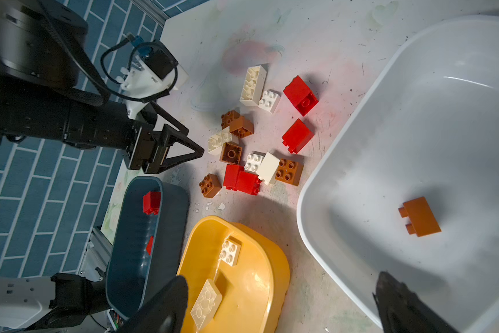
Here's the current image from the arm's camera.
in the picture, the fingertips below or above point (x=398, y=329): Above.
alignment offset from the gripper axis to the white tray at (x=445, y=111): Right: 188 mm, then up: 46 mm.
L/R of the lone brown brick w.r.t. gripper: Right.
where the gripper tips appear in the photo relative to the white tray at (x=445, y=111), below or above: Below.
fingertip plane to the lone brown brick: 86 mm.
